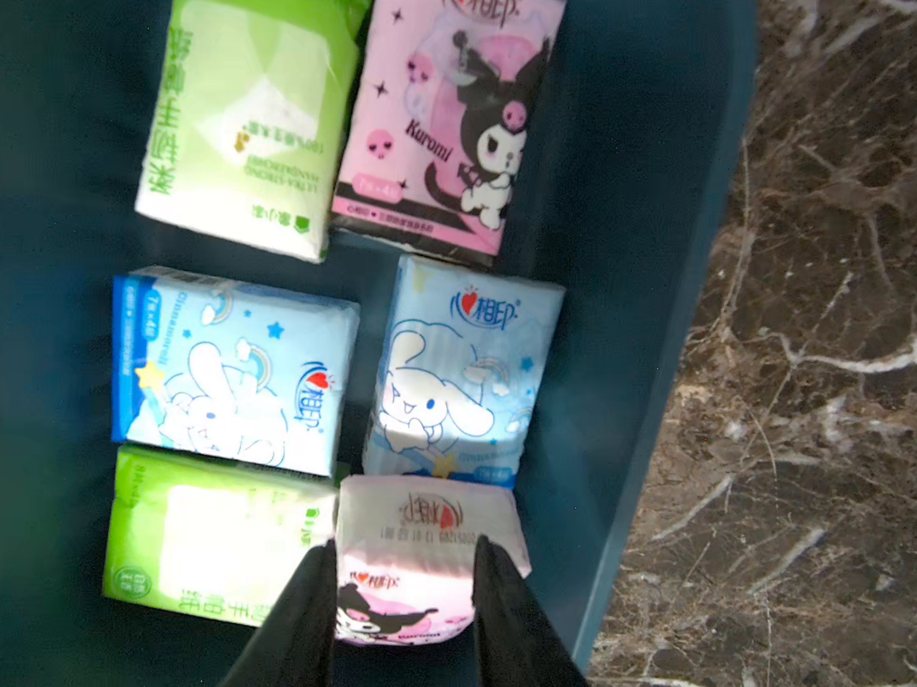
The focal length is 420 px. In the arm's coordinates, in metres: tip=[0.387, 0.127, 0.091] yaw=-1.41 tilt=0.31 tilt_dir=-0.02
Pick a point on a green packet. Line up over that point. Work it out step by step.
Green packet: pixel (248, 127)
Going straight down, the gripper lands at: (395, 471)
Gap right in the picture ≈ -0.040 m
Gap up in the picture ≈ 0.095 m
Picture right, in the arm's axes = (cos(yaw), sin(yaw)) = (cos(-1.41), sin(-1.41)) = (0.160, -0.987)
Picture up, in the arm's axes = (-sin(yaw), cos(yaw)) = (0.987, 0.160)
Move = gap right · picture right + gap up · picture up = -0.040 · (0.160, -0.987) + 0.095 · (0.987, 0.160) = (0.087, 0.055) m
Target = tip + move = (0.387, 0.127) + (0.087, 0.055) = (0.474, 0.182) m
Distance to move = √(0.087² + 0.055²) = 0.103 m
Already lined up (within 0.02 m)? 0.103 ≥ 0.02, so no
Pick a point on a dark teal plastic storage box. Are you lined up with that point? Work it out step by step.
Dark teal plastic storage box: pixel (47, 6)
Going straight down, the gripper lands at: (395, 471)
Gap right in the picture ≈ -0.081 m
Gap up in the picture ≈ 0.115 m
Picture right, in the arm's axes = (cos(yaw), sin(yaw)) = (cos(-1.41), sin(-1.41)) = (0.160, -0.987)
Picture up, in the arm's axes = (-sin(yaw), cos(yaw)) = (0.987, 0.160)
Move = gap right · picture right + gap up · picture up = -0.081 · (0.160, -0.987) + 0.115 · (0.987, 0.160) = (0.101, 0.098) m
Target = tip + move = (0.387, 0.127) + (0.101, 0.098) = (0.488, 0.225) m
Distance to move = √(0.101² + 0.098²) = 0.141 m
Lined up (within 0.02 m)? 0.141 ≥ 0.02, so no
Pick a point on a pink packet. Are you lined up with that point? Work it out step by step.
Pink packet: pixel (462, 30)
Going straight down, the gripper lands at: (395, 471)
Gap right in the picture ≈ 0.017 m
Gap up in the picture ≈ 0.118 m
Picture right, in the arm's axes = (cos(yaw), sin(yaw)) = (cos(-1.41), sin(-1.41)) = (0.160, -0.987)
Picture up, in the arm's axes = (-sin(yaw), cos(yaw)) = (0.987, 0.160)
Move = gap right · picture right + gap up · picture up = 0.017 · (0.160, -0.987) + 0.118 · (0.987, 0.160) = (0.119, 0.002) m
Target = tip + move = (0.387, 0.127) + (0.119, 0.002) = (0.506, 0.129) m
Distance to move = √(0.119² + 0.002²) = 0.119 m
Lined up (within 0.02 m)? 0.119 ≥ 0.02, so no
